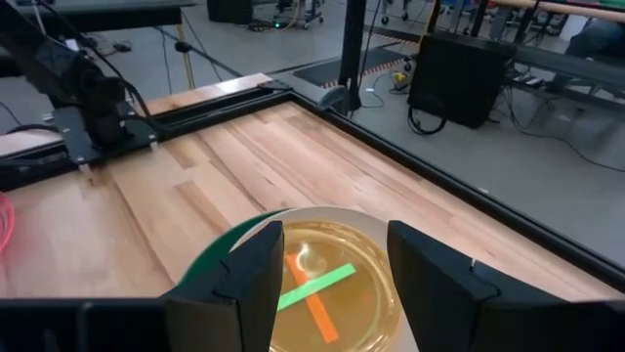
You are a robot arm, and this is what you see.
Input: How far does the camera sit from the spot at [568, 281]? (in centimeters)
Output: 37.2 centimeters
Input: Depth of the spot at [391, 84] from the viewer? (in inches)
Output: 117.8 inches
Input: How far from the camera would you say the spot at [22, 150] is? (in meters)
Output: 0.499 meters
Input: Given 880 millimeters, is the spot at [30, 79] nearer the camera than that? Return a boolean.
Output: true
